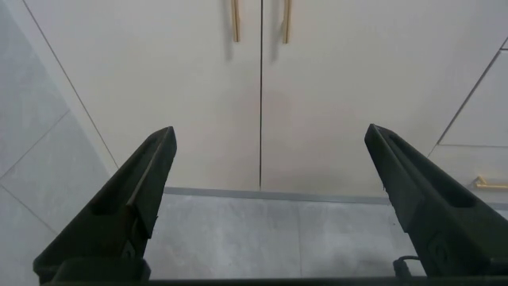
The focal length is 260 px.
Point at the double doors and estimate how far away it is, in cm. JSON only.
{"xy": [333, 94], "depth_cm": 50.0}
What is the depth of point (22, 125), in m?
0.46
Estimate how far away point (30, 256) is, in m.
0.49
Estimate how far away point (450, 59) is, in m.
0.44
